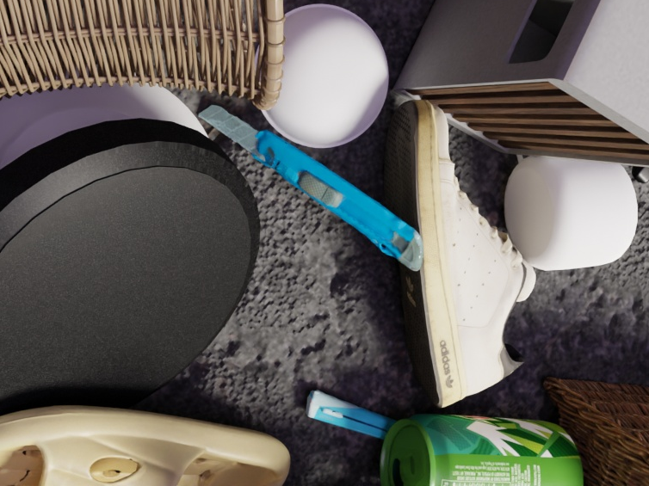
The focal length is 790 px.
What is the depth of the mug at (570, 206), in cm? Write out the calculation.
Opposite edges: (504, 213), (638, 213)
Physical size across the view ≈ 10.8 cm
Apparent size = 638 − 504 = 134 px
Distance from the camera = focal length × physical size / apparent size = 790 × 10.8 / 134 = 63.7 cm
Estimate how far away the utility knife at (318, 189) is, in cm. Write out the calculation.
Opposite edges: (211, 104), (423, 259)
Physical size across the view ≈ 18.7 cm
Apparent size = √((423 − 211)² + (259 − 104)²) = 263 px
Distance from the camera = focal length × physical size / apparent size = 790 × 18.7 / 263 = 56.2 cm
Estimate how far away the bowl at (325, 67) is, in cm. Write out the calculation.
Opposite edges: (325, 4), (325, 148)
Physical size across the view ≈ 10.8 cm
Apparent size = 148 − 4 = 144 px
Distance from the camera = focal length × physical size / apparent size = 790 × 10.8 / 144 = 59.2 cm
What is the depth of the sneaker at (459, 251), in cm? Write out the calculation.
Opposite edges: (415, 98), (459, 401)
Physical size across the view ≈ 23.6 cm
Apparent size = √((459 − 415)² + (401 − 98)²) = 306 px
Distance from the camera = focal length × physical size / apparent size = 790 × 23.6 / 306 = 60.9 cm
